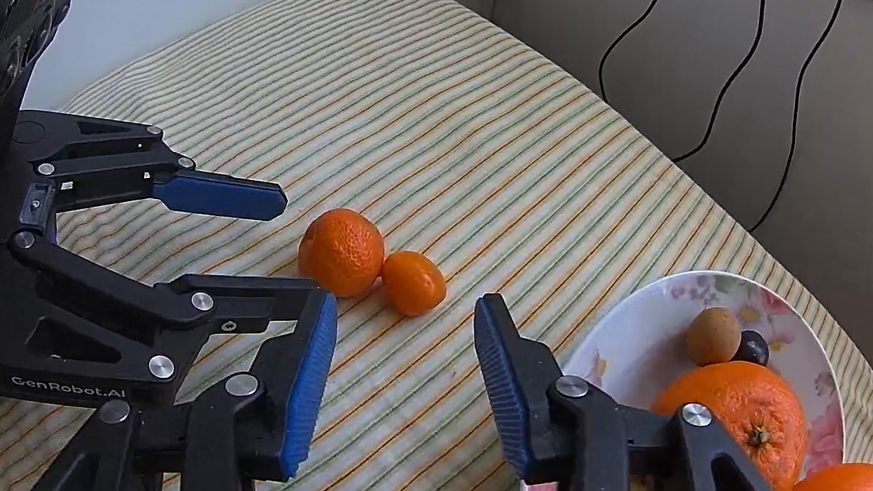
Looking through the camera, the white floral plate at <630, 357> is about 14.8 cm away.
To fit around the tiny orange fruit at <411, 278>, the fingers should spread 2.4 cm.
